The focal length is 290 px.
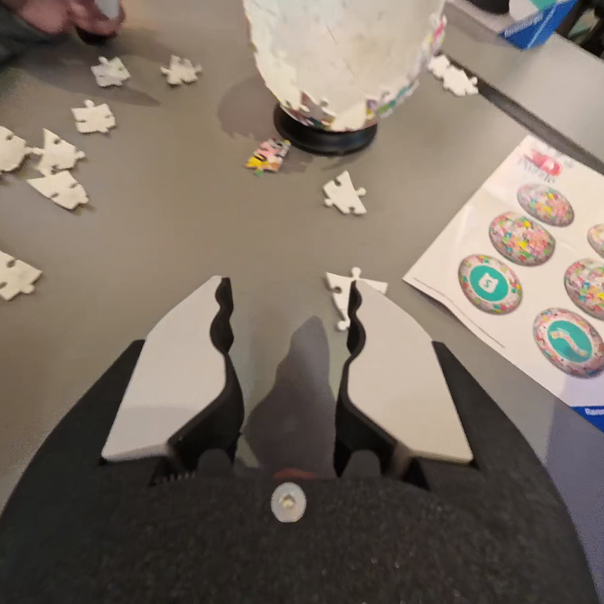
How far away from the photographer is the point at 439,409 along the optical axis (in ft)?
0.23

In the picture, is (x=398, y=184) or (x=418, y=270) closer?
(x=418, y=270)

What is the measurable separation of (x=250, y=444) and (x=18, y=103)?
32.3 cm

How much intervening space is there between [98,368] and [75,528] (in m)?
0.13

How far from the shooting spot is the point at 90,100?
9.34 inches

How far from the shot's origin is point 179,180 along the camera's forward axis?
0.21 metres

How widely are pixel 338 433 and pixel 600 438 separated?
0.601 ft

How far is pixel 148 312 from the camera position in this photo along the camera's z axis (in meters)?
0.17

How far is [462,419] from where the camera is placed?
0.225 feet

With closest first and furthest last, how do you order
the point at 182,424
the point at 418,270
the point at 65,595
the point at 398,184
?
the point at 65,595 < the point at 182,424 < the point at 418,270 < the point at 398,184

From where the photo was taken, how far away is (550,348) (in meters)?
0.18

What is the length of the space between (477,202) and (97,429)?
271mm

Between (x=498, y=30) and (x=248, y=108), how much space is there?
319 mm

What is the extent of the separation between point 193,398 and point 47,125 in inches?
11.16

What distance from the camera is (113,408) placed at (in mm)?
66

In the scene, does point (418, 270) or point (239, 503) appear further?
point (418, 270)

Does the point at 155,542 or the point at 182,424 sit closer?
the point at 155,542

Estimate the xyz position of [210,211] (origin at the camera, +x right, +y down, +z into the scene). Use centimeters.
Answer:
(-6.6, -6.4, 20.3)

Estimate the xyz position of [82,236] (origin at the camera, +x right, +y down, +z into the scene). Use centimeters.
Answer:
(-14.6, -4.3, 18.4)

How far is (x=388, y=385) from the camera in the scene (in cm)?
7.6

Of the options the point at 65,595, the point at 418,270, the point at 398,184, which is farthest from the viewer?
the point at 398,184

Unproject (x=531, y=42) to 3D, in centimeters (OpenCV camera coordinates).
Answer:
(25.2, -28.6, 32.8)

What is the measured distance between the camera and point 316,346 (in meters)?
0.17
